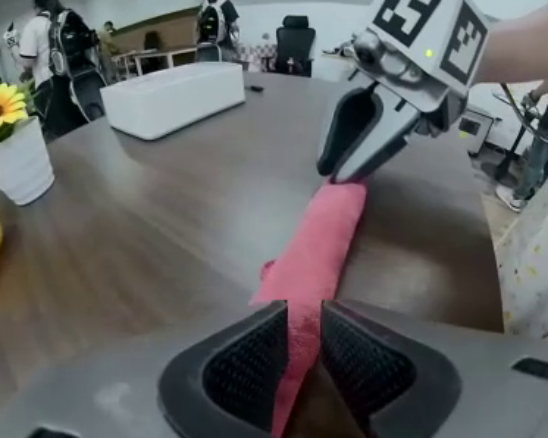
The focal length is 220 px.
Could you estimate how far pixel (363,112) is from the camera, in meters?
approximately 0.199 meters

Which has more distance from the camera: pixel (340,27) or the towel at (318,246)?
pixel (340,27)

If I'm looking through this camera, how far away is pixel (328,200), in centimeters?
approximately 18.4 centimeters

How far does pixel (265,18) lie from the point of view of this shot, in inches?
approximately 89.3 inches

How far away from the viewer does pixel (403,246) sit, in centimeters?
approximately 17.9 centimeters

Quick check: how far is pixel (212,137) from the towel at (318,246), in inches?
approximately 11.0 inches

